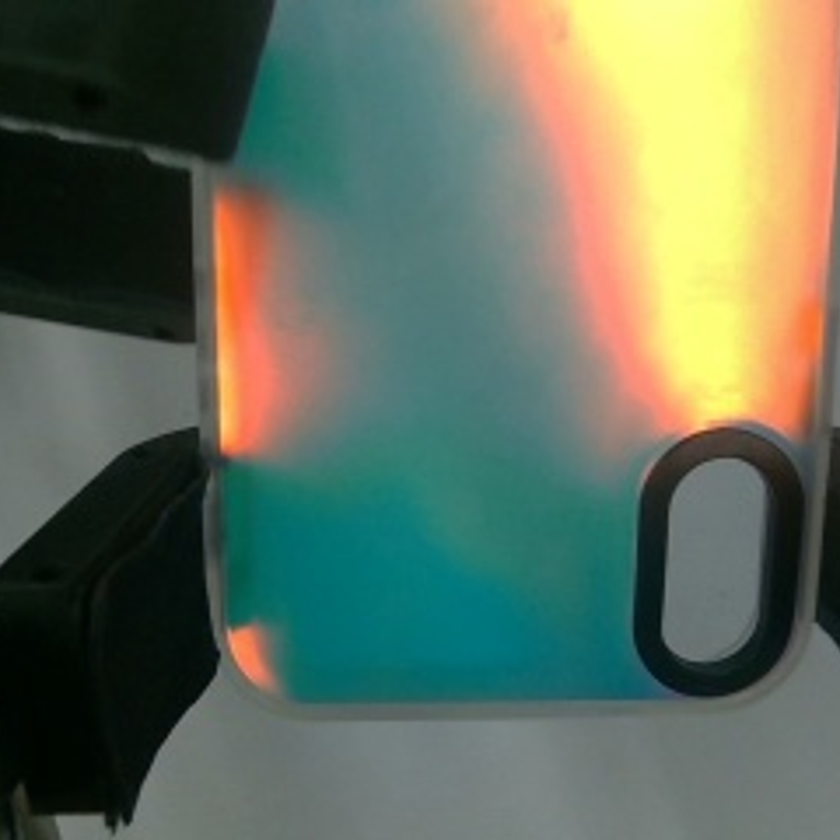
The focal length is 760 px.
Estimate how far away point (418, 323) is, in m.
0.081
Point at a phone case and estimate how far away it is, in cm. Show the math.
Location: (516, 295)
Endpoints: (204, 353), (824, 353)
Size in the image = 824 - 204 = 620 px
Real size ≈ 6.7 cm
Depth = focal length × real size / size in the image = 760 × 6.7 / 620 = 8.2 cm
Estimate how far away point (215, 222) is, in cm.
8.2
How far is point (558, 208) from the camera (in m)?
0.080
